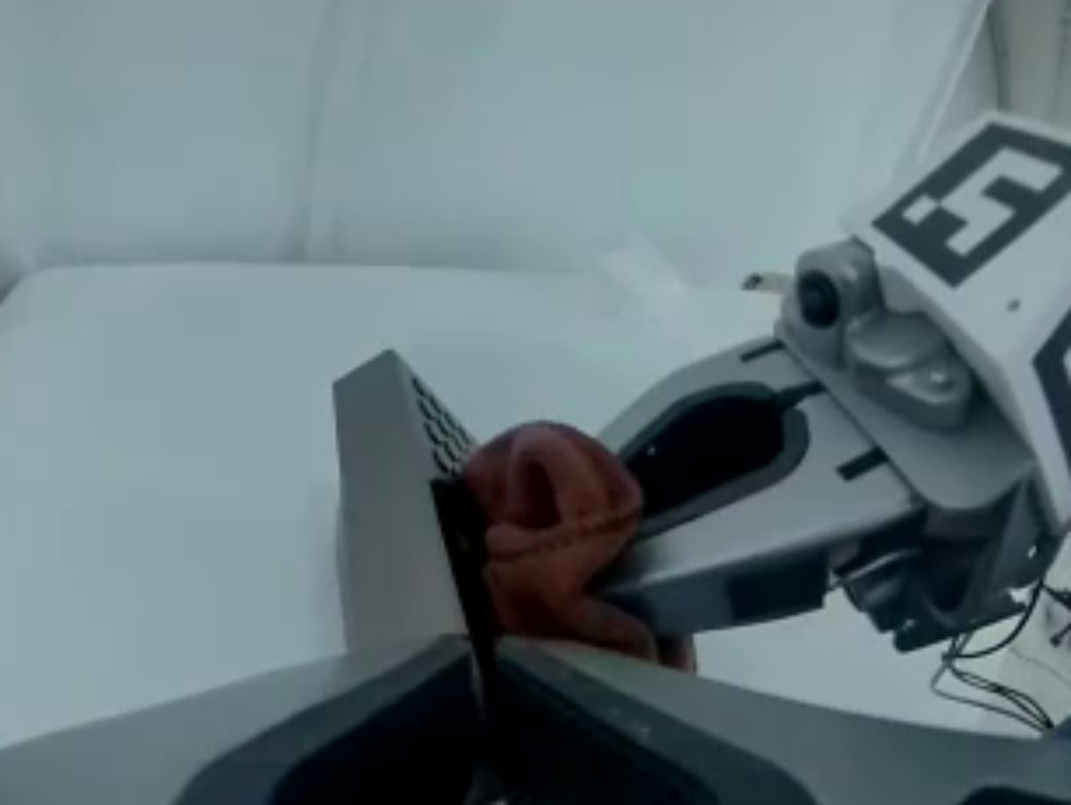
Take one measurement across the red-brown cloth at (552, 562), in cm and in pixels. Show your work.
Physical size: about 4.0 cm
Opposite edges: (486, 583), (630, 538)
Size in the image = sqrt((630 - 486)^2 + (583 - 538)^2) = 151 px
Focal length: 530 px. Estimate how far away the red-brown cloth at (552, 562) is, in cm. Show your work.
Depth = focal length * physical size / size in the image = 530 * 4.0 / 151 = 14.0 cm
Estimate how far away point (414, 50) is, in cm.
45.3
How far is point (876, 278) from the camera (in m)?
0.128
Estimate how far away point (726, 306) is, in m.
0.729
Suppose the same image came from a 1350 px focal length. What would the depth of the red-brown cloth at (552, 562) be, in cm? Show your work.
Depth = focal length * physical size / size in the image = 1350 * 4.0 / 151 = 35.8 cm
